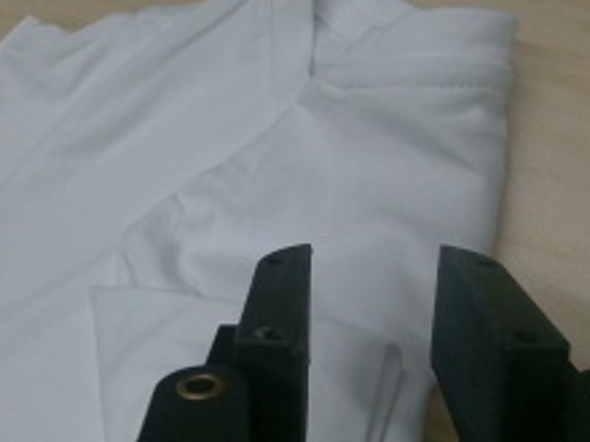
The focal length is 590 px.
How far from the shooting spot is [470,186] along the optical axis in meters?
0.118

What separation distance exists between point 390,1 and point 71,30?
145mm

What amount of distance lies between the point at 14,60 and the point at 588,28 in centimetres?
23.2

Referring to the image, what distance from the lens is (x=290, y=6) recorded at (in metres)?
0.215

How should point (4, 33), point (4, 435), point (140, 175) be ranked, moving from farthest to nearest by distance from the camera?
point (4, 33), point (140, 175), point (4, 435)

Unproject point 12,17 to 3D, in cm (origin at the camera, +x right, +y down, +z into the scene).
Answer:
(-13.5, -9.8, 28.8)

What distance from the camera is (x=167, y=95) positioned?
22.0 centimetres

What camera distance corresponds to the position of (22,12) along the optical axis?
286mm

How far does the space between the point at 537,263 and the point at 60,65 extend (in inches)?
8.20

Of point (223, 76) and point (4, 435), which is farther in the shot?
point (223, 76)

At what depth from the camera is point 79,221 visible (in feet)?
0.684

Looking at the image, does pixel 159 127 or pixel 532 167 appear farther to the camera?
pixel 159 127

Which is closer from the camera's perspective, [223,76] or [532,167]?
[532,167]

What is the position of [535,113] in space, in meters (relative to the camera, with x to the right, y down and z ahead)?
(0.066, -0.030, 0.160)

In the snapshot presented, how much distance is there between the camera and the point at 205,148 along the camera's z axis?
0.201 m

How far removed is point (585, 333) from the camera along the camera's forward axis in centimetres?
13.0

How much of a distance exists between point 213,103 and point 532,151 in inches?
4.31

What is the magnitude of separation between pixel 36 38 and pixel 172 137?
102 mm

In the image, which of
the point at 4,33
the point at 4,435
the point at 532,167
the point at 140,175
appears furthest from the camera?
the point at 4,33

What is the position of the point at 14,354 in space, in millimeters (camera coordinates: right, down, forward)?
(-92, 44, 192)

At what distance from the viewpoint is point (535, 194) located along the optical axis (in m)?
0.149

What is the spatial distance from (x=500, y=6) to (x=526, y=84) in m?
0.032

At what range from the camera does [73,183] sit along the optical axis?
0.218 metres
